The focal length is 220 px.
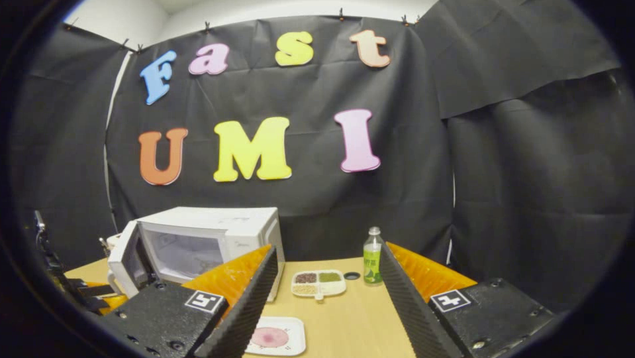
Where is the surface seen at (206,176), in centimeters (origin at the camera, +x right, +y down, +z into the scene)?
(-48.8, -0.4, 84.1)

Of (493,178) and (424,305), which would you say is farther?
(493,178)

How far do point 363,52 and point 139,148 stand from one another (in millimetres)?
1225

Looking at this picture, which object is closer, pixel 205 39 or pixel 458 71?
pixel 458 71

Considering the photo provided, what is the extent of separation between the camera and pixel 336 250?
84.2 cm

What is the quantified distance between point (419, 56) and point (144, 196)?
157.0cm

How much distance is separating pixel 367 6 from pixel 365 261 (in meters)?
1.457

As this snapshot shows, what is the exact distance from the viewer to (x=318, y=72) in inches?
33.29

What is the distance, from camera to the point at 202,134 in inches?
32.73

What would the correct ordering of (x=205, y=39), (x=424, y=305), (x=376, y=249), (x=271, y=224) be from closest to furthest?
(x=424, y=305), (x=376, y=249), (x=271, y=224), (x=205, y=39)

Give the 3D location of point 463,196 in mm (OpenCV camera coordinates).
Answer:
(606, 96, 727)

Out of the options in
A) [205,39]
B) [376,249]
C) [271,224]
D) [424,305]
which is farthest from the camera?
[205,39]

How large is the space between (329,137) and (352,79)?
323 millimetres

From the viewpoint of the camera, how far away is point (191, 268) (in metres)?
0.562

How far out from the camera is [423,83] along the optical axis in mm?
798

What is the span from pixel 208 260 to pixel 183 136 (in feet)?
2.056

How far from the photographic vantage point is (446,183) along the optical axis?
811mm

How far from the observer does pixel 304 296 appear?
1.665 feet

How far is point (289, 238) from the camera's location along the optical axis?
0.835m

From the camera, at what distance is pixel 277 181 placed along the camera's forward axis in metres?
0.843

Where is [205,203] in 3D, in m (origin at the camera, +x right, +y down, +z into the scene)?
(-0.495, 0.130, 0.842)

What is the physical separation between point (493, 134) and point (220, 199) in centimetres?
111.2
